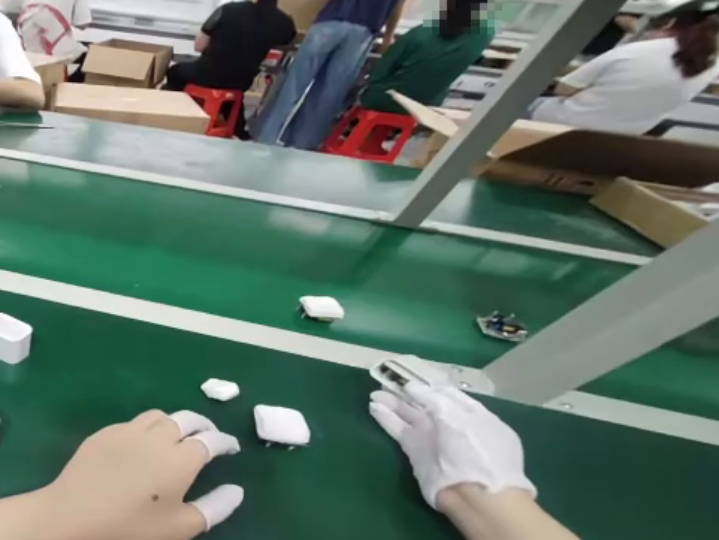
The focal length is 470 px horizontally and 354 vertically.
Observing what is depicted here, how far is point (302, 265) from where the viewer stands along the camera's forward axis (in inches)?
28.71

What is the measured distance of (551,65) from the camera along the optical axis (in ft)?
2.687

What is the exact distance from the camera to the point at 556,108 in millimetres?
3557

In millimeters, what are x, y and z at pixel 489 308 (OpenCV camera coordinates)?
(135, 64, 759)

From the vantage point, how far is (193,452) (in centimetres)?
27.3

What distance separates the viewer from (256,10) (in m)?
2.605

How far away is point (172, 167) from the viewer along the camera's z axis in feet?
2.713

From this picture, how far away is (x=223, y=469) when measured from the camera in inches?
13.70

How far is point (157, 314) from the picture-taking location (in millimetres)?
431

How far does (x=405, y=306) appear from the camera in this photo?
0.706 m
